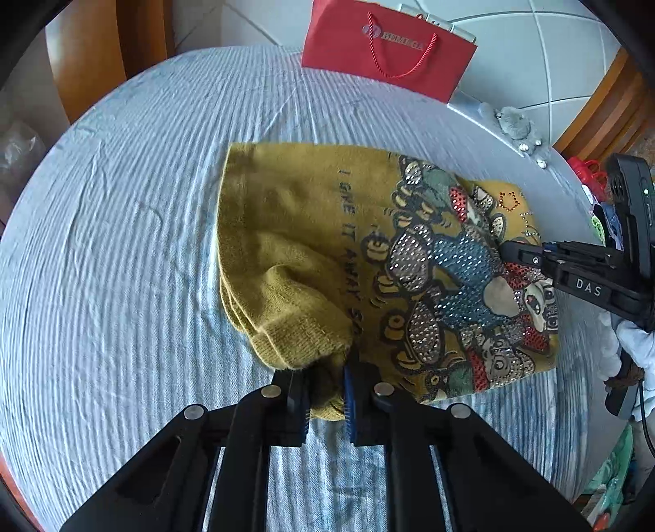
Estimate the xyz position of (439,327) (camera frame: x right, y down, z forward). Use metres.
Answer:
(0.069, 0.029, 0.140)

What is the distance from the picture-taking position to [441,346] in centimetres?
13.6

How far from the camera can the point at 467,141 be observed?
0.994 ft

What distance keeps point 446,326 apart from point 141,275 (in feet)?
0.702

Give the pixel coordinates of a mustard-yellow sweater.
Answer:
(295, 229)

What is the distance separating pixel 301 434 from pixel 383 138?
29.0cm

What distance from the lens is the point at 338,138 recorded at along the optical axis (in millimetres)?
239

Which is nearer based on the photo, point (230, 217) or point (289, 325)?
point (289, 325)

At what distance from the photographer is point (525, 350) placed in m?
0.140

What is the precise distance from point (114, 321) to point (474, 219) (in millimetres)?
283

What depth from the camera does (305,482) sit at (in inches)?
4.84

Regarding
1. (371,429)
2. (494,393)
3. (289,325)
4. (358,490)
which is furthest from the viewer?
(494,393)

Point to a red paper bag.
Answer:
(389, 49)

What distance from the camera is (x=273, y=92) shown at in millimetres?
262

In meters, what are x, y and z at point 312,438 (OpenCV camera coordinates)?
(-0.007, 0.100, 0.136)

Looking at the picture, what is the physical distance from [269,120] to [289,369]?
0.260 metres

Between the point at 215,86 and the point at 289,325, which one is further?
the point at 215,86

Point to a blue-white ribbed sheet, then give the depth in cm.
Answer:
(123, 246), 15.7 cm

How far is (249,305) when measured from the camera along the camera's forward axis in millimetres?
111

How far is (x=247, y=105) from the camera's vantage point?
9.54 inches
